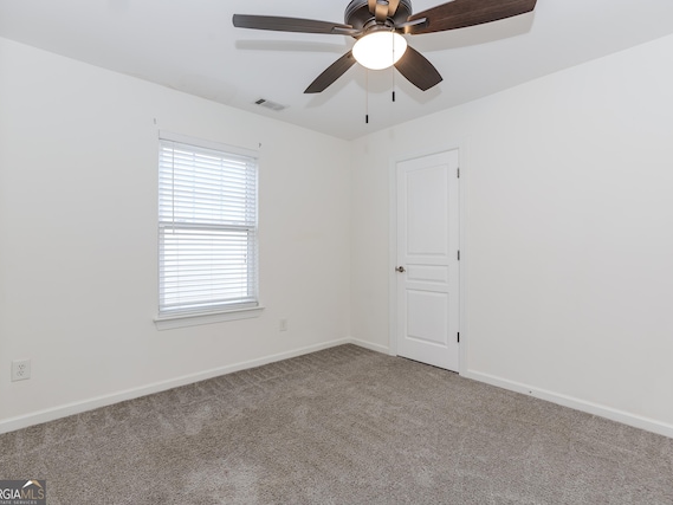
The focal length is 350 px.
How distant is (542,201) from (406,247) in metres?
1.40

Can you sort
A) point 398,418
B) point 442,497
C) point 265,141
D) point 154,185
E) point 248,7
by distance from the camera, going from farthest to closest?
point 265,141, point 154,185, point 398,418, point 248,7, point 442,497

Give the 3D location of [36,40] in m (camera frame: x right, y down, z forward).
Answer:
(-1.97, -1.39, 2.39)

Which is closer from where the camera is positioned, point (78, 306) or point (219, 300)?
point (78, 306)

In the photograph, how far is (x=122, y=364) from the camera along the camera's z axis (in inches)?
111

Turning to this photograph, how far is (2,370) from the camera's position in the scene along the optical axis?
235 centimetres

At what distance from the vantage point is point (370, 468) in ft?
6.21

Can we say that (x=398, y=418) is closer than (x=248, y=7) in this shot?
No

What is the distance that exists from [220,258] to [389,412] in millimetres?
2026

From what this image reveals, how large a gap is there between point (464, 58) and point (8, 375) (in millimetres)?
3757

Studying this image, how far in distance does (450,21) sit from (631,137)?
1632 mm

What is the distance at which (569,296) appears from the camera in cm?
258

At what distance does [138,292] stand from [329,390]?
1736mm

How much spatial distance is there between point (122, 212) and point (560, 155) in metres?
3.41

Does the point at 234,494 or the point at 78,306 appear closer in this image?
the point at 234,494

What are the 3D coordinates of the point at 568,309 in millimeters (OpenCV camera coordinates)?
(1745, 427, 2584)

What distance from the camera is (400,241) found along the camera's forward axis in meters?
3.81

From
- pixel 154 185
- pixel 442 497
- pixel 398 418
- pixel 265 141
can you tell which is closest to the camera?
pixel 442 497

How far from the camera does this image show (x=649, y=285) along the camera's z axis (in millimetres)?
2236

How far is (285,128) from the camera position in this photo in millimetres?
3804

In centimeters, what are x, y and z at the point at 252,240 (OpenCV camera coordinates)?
(-84, -12, 359)

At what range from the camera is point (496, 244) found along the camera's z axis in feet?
9.84

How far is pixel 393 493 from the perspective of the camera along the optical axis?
5.57 feet
